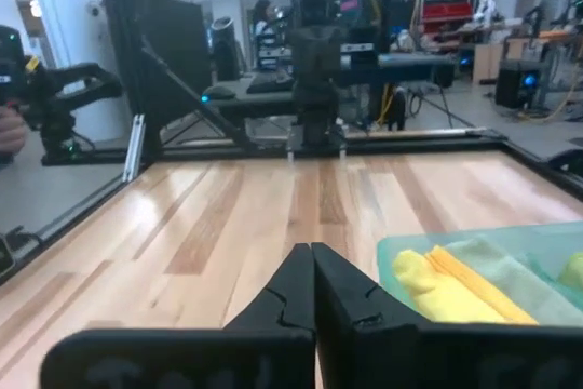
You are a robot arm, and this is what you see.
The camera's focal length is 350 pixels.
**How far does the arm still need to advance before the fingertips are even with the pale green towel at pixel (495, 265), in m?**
Roughly 0.148 m.

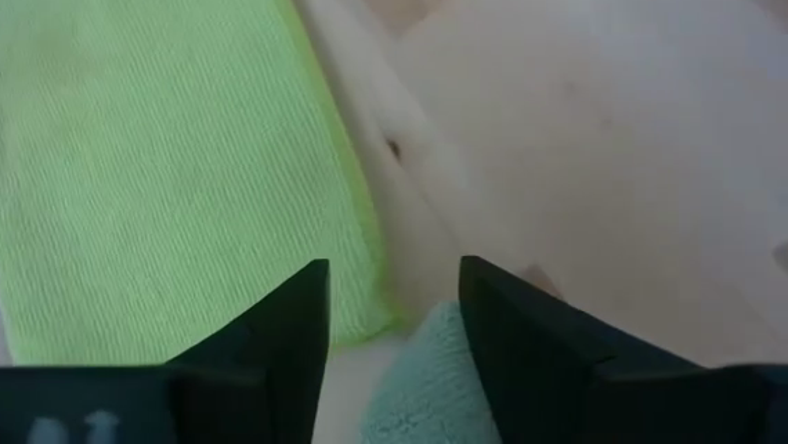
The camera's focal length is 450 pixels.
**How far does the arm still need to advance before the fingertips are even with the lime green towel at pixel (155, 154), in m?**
Roughly 0.060 m.

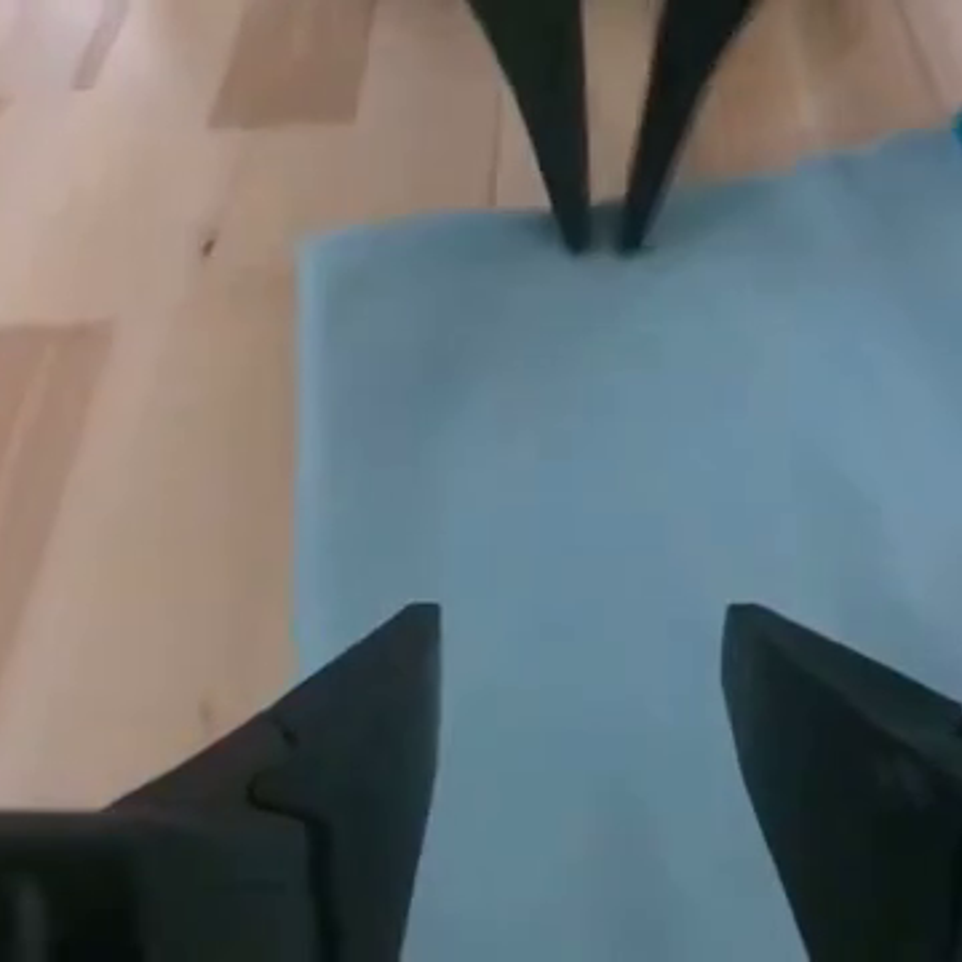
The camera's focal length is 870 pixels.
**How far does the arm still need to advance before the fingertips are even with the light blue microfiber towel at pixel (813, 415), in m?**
Roughly 0.084 m.

